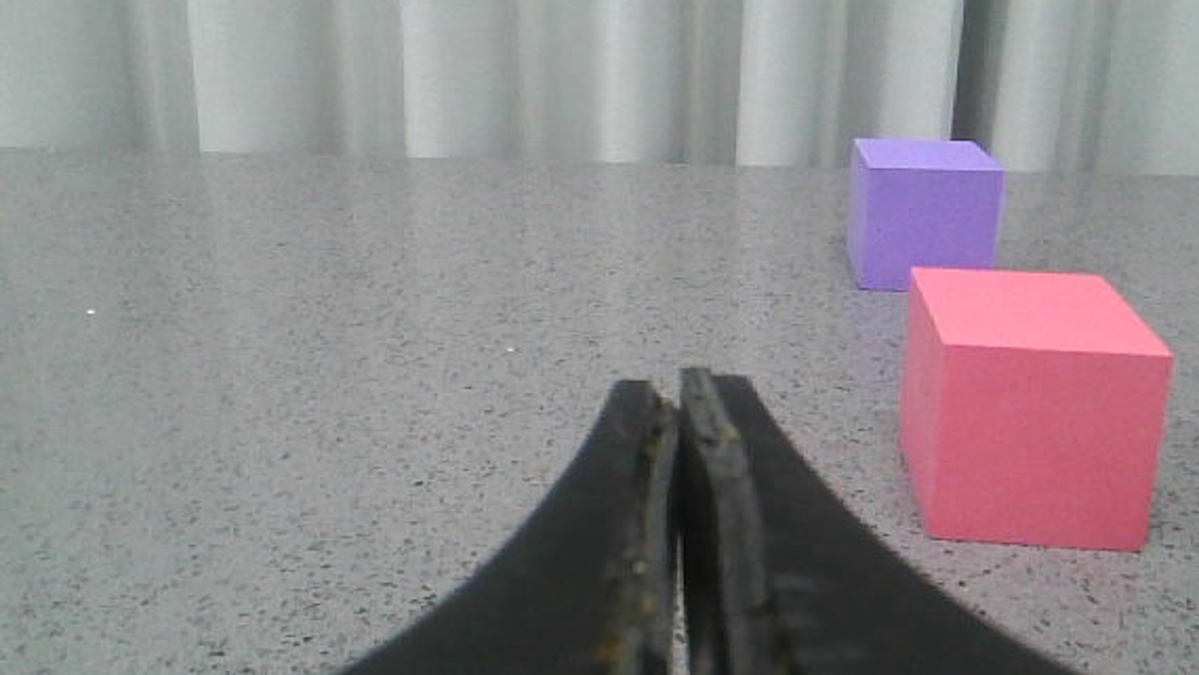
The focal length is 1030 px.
1. Does the width of the pinkish-red cube near (1035, 379) exceed 5 centimetres? Answer yes or no.
yes
2. Next: the pinkish-red cube near (1035, 379) or the purple cube near (928, 196), which is closer to the camera? Use a full sentence.
The nearer to the camera, of the pinkish-red cube near (1035, 379) and the purple cube near (928, 196), is the pinkish-red cube.
